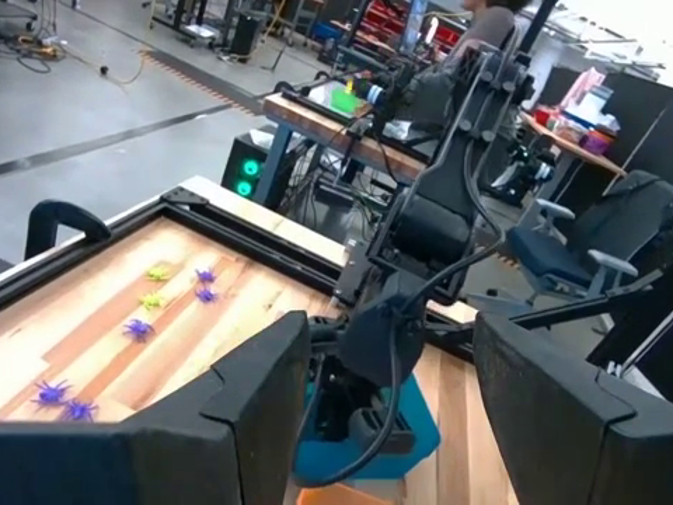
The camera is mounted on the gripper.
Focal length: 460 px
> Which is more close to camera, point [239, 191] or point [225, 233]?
Point [225, 233] is the nearer one.
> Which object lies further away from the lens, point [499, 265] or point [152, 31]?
Point [152, 31] is the farther one.
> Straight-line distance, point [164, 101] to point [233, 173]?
About 6.6 ft apart.
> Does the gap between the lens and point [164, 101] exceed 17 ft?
no
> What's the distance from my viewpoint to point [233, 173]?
It's 7.8 ft away.
